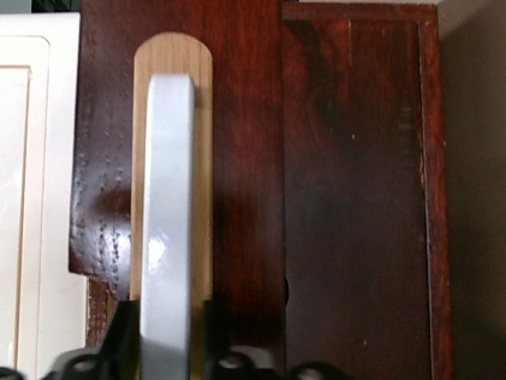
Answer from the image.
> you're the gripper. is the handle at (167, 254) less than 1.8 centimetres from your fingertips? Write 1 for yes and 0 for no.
0
